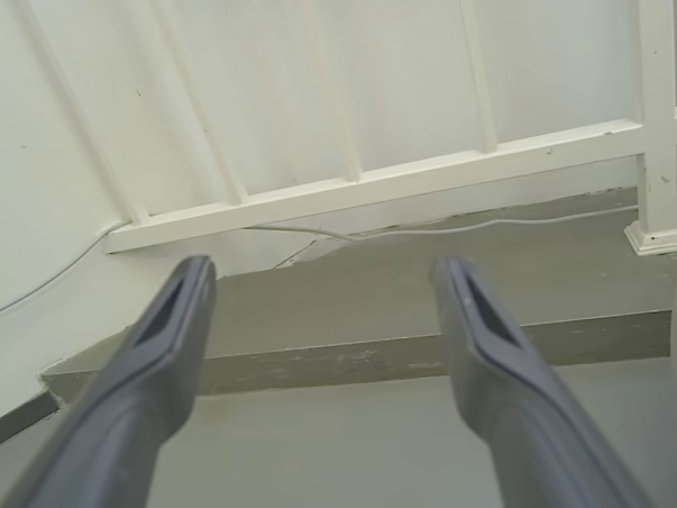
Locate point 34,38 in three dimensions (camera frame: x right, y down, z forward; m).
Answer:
(-0.458, -0.324, 0.781)

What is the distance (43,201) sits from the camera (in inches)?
33.68

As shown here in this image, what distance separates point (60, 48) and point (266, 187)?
42.9cm

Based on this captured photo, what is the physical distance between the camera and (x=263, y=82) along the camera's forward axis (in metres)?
0.959

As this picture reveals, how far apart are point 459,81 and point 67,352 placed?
81.5cm

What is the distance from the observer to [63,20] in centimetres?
79.4

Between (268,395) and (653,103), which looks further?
(268,395)

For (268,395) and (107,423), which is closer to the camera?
(107,423)

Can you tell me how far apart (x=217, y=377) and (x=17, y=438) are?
1.303 ft

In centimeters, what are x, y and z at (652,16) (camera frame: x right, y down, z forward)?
(35.8, -27.1, 62.8)

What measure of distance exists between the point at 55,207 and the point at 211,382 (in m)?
0.384

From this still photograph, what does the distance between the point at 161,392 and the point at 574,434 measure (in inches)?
2.24

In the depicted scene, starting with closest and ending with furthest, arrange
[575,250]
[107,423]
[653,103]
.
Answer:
1. [107,423]
2. [653,103]
3. [575,250]

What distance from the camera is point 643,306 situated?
2.229ft

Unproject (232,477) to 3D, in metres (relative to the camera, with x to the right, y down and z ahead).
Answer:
(-0.139, 0.293, 0.727)

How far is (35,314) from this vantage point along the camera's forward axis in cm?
89.9

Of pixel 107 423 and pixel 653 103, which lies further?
pixel 653 103

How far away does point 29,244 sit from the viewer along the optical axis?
2.827 ft

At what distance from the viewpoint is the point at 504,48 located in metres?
0.856

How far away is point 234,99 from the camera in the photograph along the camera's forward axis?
97.7 cm

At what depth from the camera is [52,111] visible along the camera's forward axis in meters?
0.827

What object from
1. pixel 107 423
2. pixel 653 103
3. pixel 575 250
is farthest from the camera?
pixel 575 250

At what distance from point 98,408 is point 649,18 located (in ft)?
2.423
